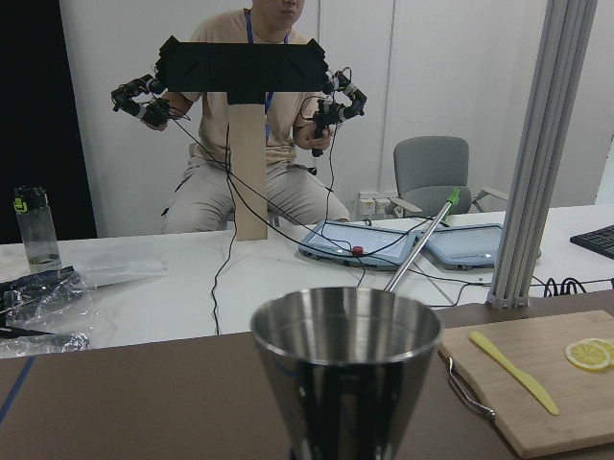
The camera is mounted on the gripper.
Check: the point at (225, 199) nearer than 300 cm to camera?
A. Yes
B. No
A
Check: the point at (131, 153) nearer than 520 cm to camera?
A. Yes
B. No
A
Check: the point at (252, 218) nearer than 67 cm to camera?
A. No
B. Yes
A
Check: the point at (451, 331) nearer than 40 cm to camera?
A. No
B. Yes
A
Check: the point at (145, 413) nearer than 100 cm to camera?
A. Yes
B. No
A
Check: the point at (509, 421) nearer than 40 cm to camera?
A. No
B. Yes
A
